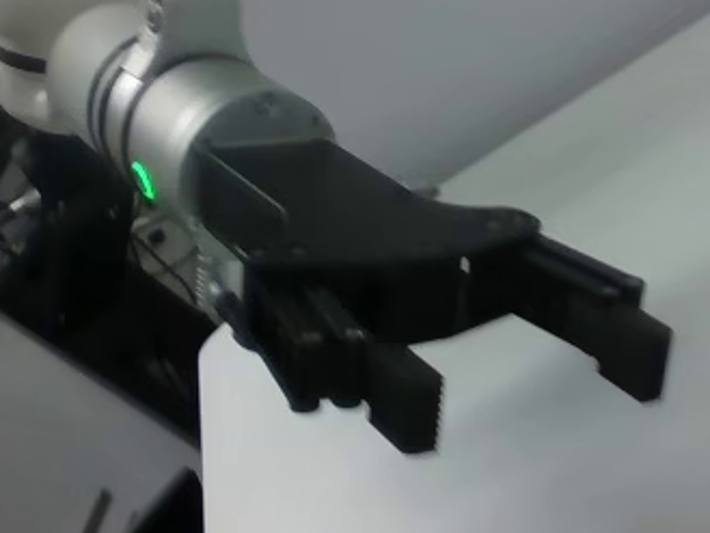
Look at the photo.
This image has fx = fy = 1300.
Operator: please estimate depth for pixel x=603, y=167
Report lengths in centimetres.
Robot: Approximately 68.8 centimetres.
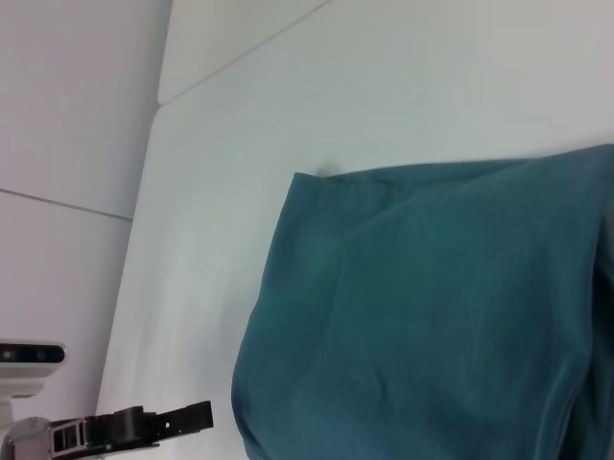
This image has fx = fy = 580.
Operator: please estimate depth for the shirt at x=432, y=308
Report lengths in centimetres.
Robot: Approximately 35.1 centimetres.
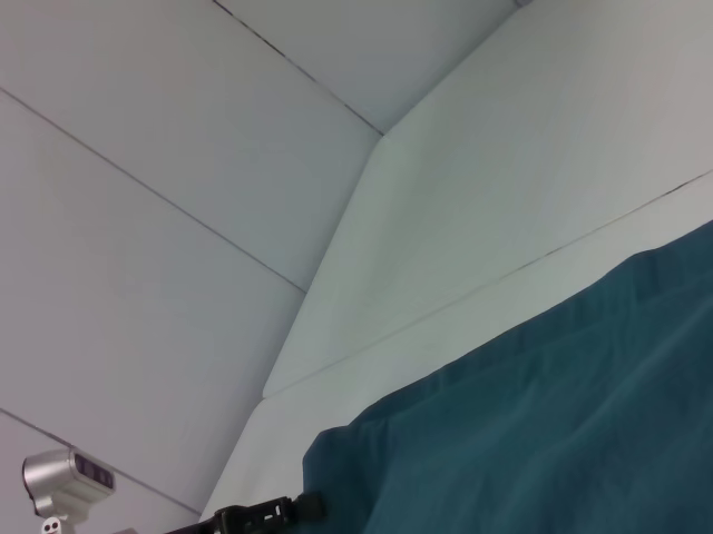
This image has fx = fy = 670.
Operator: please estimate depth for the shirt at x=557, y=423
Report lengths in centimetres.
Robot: Approximately 41.4 centimetres.
